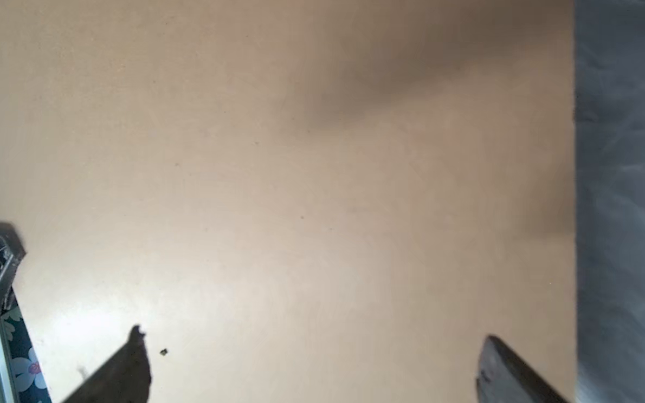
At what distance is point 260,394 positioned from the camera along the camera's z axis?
0.624 ft

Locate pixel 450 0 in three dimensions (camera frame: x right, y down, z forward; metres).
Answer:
(0.037, -0.054, 0.099)

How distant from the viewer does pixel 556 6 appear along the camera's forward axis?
0.302 ft

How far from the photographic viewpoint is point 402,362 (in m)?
0.152

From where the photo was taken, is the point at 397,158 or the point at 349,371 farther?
the point at 349,371

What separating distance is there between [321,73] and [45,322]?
0.804ft

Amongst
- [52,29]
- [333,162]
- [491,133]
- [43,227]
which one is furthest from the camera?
[43,227]

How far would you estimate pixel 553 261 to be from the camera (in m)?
0.118

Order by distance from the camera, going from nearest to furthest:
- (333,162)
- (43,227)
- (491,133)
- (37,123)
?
(491,133) → (333,162) → (37,123) → (43,227)

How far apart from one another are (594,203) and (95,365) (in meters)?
0.292

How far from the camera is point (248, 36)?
12.2cm

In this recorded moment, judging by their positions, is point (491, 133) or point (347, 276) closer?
point (491, 133)

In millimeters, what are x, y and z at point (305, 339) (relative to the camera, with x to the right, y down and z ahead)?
(-7, 54, 165)

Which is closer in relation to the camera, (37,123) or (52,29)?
(52,29)

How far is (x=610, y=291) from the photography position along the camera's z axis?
0.185 meters

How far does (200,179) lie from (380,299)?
8.5cm

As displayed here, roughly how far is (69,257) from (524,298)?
22.4cm

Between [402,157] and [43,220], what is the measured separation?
0.205 metres

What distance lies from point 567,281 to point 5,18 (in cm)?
25.3

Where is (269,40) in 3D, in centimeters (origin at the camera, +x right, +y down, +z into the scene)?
(-1.8, -5.3, 12.0)

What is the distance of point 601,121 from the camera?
0.558 ft

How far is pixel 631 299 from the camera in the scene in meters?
0.179

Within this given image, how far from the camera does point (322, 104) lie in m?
0.123
